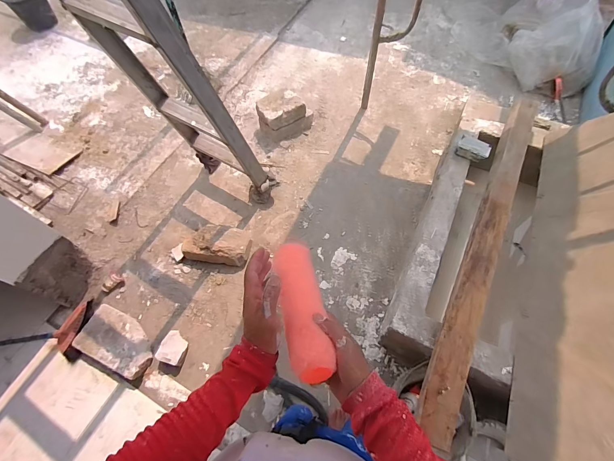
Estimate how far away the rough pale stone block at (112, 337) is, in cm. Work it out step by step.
Edge pixels: (84, 325), (149, 365)
True size ≈ 33.2 cm
Size in pixels = √((149 − 84)² + (365 − 325)²) = 76 px
Focal length ≈ 310 px
Distance from the camera = focal length × true size ÷ size in pixels = 310 × 33.2 ÷ 76 = 135.4 cm
